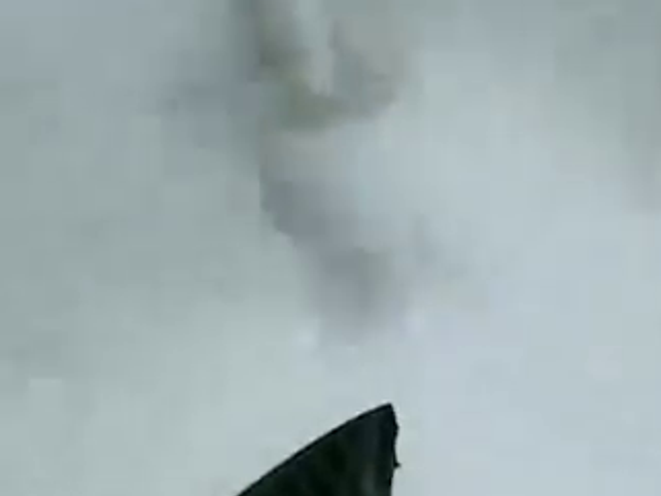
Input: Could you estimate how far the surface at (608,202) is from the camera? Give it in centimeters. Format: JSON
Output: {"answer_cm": 14.9}
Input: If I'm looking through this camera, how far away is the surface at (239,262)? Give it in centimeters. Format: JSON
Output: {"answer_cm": 16.0}
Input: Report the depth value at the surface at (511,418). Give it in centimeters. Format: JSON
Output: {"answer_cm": 16.7}
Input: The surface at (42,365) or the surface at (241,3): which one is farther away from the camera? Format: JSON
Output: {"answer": "surface at (42,365)"}
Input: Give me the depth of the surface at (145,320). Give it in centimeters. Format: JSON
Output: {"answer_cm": 16.9}
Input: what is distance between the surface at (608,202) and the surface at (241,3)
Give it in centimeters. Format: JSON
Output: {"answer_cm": 6.4}
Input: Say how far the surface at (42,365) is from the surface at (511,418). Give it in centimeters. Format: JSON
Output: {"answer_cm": 8.5}
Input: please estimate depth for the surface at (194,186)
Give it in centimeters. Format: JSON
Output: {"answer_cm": 15.6}
